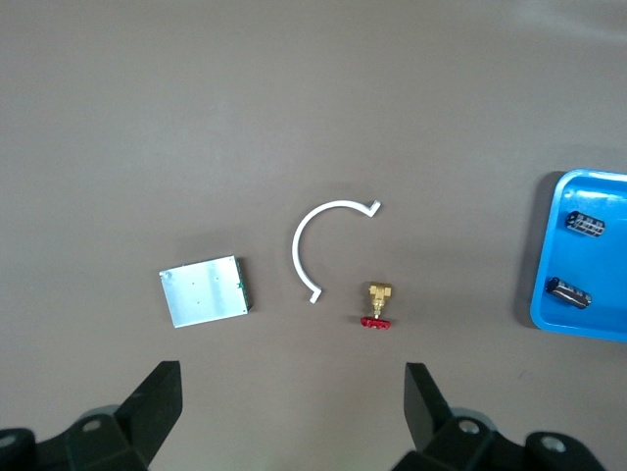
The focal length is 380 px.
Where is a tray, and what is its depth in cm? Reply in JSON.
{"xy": [603, 197], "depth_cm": 61.0}
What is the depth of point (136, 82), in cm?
62.5
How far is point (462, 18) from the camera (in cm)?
59.2
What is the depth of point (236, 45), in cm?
61.1
